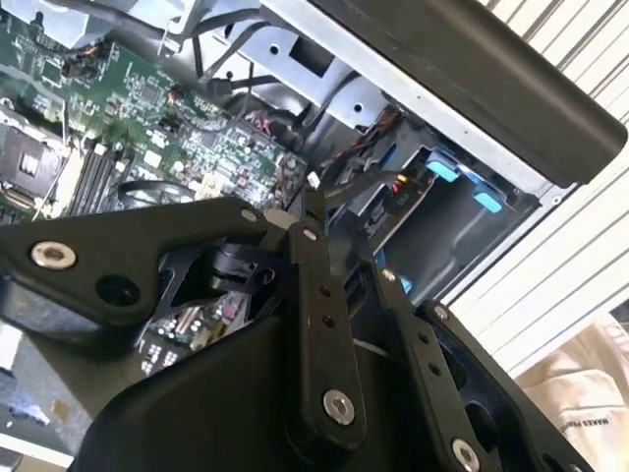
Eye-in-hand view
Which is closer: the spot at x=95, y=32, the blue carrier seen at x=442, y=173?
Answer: The blue carrier seen at x=442, y=173.
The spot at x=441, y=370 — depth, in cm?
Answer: 8.3 centimetres.
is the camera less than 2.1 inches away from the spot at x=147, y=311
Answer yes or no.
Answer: No.
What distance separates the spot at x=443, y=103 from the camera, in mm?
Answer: 173 millimetres.
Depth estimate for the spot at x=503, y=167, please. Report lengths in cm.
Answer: 18.6 centimetres.
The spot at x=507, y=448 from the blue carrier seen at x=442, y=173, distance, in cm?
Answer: 14.2 centimetres.
